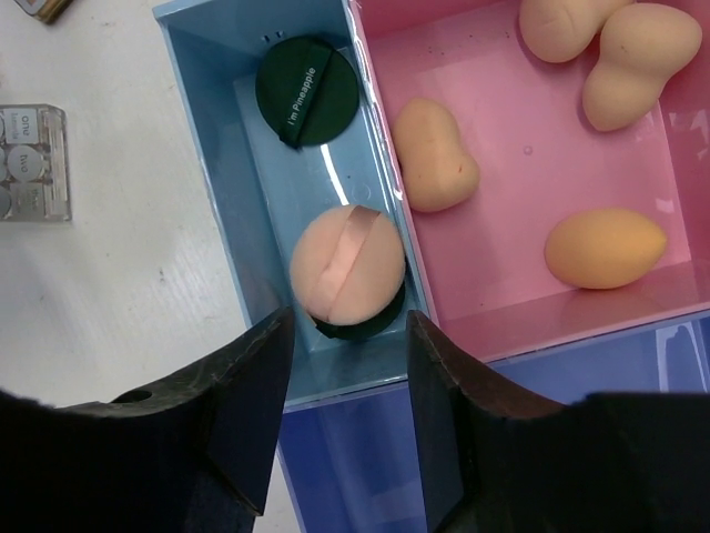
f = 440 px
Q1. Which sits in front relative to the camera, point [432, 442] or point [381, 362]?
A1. Point [432, 442]

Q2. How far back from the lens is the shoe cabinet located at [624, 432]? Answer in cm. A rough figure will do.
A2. This photo doesn't show any shoe cabinet.

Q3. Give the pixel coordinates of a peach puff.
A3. [345, 265]

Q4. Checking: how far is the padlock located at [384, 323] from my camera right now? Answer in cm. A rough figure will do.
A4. The camera can't see the padlock from here.

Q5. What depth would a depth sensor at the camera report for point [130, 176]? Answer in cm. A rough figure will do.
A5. 25 cm

